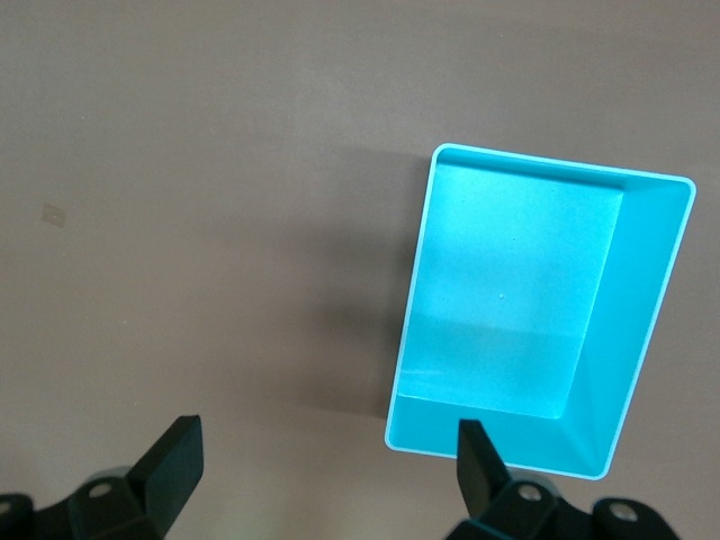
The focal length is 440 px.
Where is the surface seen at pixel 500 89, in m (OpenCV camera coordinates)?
(0.150, -0.200, 0.474)

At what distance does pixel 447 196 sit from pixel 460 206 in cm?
2.0

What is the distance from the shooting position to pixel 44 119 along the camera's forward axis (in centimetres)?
50.4

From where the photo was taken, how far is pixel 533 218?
50.5 cm

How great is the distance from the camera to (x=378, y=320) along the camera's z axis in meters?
0.54

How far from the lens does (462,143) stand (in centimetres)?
48.8

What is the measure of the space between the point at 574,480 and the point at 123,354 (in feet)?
2.04

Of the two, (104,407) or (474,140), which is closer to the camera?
(474,140)

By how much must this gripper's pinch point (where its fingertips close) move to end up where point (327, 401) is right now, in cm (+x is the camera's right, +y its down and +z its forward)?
(-3.5, 10.9, 40.4)

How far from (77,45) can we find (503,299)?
1.875 ft

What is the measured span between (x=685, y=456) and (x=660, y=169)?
0.37 metres

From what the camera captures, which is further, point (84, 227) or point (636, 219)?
point (84, 227)

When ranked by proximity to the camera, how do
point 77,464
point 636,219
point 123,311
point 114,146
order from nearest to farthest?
point 636,219, point 114,146, point 123,311, point 77,464

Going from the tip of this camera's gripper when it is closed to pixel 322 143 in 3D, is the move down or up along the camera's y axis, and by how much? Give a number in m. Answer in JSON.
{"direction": "up", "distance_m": 0.206}

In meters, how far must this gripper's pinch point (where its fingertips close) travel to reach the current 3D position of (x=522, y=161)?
0.34

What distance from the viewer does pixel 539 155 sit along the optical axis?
0.49 metres

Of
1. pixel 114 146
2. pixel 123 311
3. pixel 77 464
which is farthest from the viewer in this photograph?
pixel 77 464

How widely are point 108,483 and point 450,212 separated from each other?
449 millimetres

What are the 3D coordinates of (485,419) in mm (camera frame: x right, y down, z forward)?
(153, 184, 543)

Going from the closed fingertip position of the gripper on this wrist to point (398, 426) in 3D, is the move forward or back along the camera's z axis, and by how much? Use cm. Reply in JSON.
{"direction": "forward", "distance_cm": 34.1}

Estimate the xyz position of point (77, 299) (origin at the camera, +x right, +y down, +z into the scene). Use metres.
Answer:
(-0.366, 0.036, 0.552)

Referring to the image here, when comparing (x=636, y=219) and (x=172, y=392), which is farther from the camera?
(x=172, y=392)

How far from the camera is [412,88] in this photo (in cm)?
47.8

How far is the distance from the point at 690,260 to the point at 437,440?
1.193ft

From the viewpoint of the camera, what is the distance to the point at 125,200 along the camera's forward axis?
0.52 m

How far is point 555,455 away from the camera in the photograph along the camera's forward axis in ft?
1.61

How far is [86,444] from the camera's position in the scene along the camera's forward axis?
1.970ft
